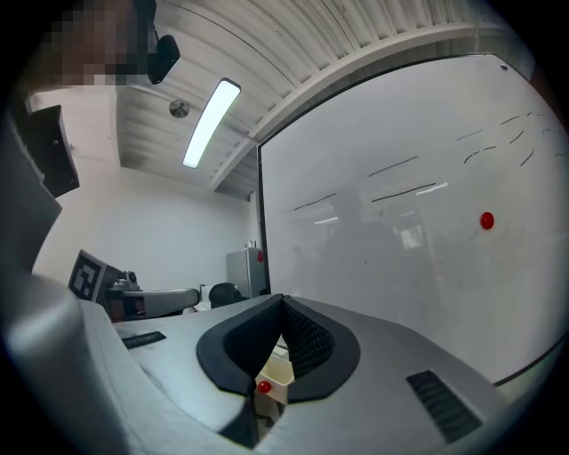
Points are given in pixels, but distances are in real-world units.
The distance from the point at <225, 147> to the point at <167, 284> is 2.34 m.
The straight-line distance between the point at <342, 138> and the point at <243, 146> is 1.87 m.
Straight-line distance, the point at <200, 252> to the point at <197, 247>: 0.10 m.
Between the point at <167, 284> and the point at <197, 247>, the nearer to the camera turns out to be the point at <167, 284>.
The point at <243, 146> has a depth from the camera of 1.75 m.
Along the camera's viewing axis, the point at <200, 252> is 2.09 m out.
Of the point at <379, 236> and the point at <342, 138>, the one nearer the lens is the point at <379, 236>.
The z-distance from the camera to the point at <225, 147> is 1.88 m.
